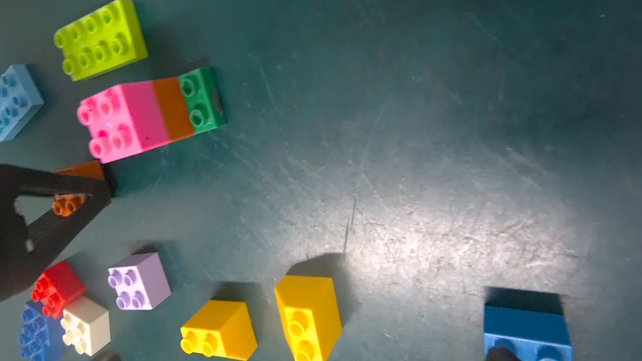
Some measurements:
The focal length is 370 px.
Q1. Does the pink brick at (x=120, y=114) measure less than 2 in from side to side? (yes/no)
A1. yes

Q2. Which has the lower depth value, the lilac brick at (x=139, y=283) or the yellow brick at (x=307, y=302)?
A2. the yellow brick

